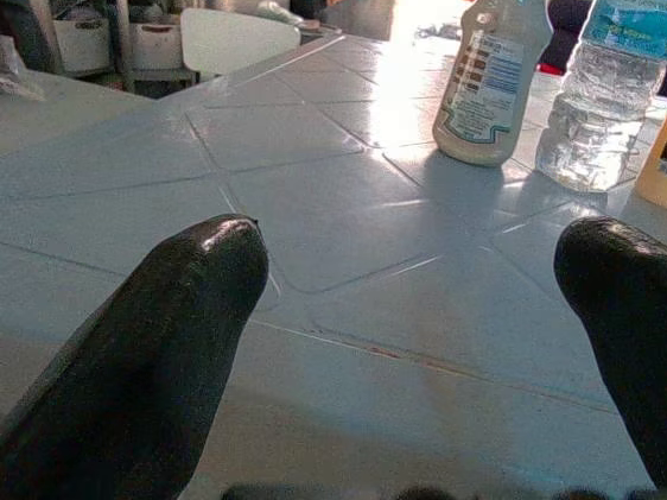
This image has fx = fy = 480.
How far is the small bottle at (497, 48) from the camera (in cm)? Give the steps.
Real size: about 5.1 cm
Edges: (461, 37), (538, 62)
Size in the image = sqrt((538 - 461)^2 + (62 - 37)^2) = 81 px
Depth = focal length * real size / size in the image = 480 * 5.1 / 81 = 30.2 cm
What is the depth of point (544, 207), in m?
0.295
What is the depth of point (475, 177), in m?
0.314
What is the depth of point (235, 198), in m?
0.231
